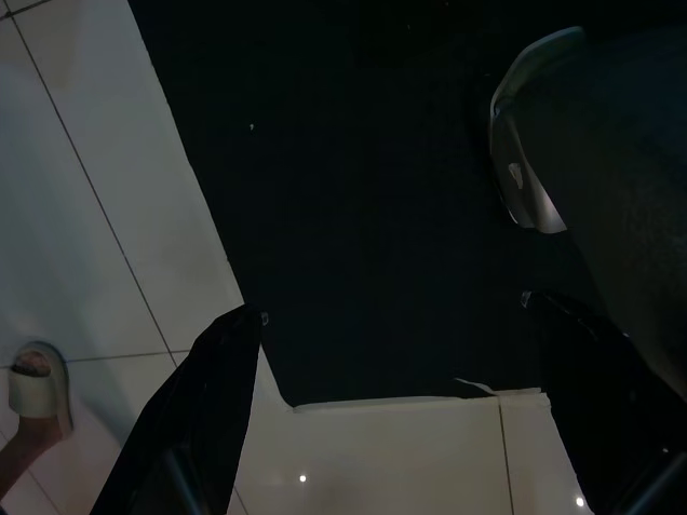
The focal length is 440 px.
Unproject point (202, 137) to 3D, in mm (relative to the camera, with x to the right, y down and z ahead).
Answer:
(-202, -172, 630)

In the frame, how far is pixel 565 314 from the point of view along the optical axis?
0.297 feet

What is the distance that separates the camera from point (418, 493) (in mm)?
834

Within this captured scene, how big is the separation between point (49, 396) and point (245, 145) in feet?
2.27

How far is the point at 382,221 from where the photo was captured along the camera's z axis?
0.61 m

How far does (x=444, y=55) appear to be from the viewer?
1.697ft

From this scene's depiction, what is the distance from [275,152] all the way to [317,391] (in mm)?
425

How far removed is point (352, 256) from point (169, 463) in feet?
1.90

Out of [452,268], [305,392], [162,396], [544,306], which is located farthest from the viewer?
[305,392]

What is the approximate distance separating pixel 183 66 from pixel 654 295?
631 mm

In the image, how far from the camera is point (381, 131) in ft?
1.85

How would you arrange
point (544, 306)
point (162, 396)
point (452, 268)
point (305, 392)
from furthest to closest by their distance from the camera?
1. point (305, 392)
2. point (452, 268)
3. point (544, 306)
4. point (162, 396)

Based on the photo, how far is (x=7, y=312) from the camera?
0.88 meters

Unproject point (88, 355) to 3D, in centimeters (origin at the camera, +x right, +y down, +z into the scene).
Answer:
(-51.0, 19.6, 87.4)

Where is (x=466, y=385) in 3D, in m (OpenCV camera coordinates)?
(0.200, 0.211, 0.713)

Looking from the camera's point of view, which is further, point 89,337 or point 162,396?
point 89,337

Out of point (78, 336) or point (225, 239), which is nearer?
point (225, 239)

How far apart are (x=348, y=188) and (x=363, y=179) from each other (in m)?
0.03

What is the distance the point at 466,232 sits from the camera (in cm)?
59.6

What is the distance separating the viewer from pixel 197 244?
2.372 feet

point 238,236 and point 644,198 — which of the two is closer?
point 644,198

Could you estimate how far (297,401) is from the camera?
80.1 centimetres

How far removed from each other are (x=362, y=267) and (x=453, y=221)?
147 millimetres
